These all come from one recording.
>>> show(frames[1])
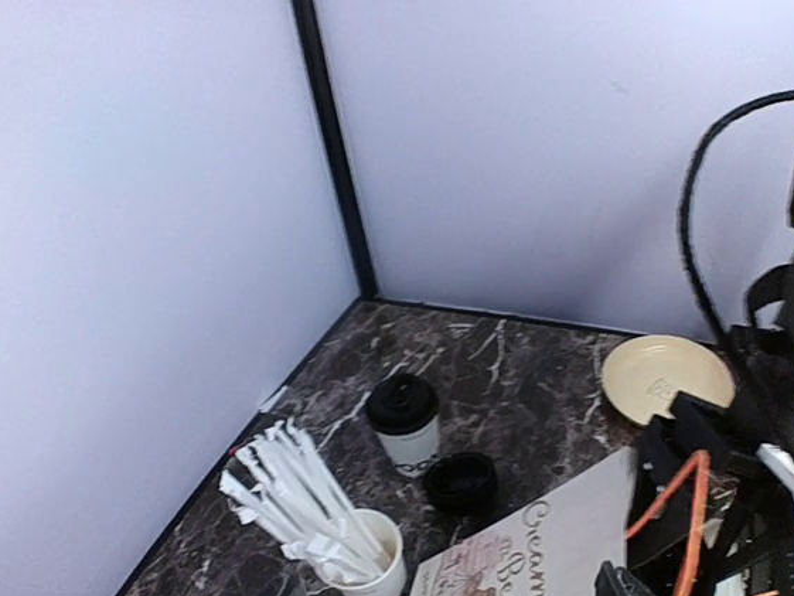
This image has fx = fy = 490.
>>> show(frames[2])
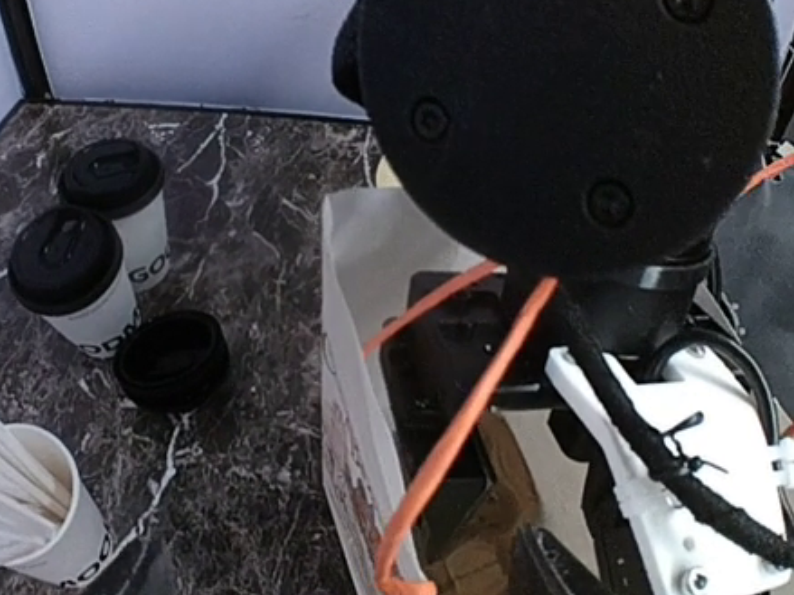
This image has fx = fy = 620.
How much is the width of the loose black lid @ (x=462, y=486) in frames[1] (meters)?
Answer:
That'd be about 0.088 meters.
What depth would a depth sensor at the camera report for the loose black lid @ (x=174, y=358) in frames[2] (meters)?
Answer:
It's roughly 0.469 meters from the lens.
